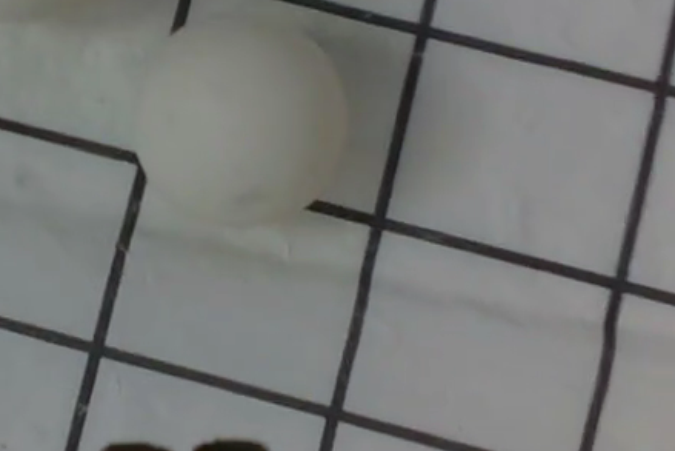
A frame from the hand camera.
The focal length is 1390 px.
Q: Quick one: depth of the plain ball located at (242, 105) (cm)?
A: The plain ball located at (242, 105) appears at a camera distance of 25.6 centimetres.
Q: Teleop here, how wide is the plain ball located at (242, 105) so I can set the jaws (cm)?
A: The plain ball located at (242, 105) is roughly 3.9 centimetres across.
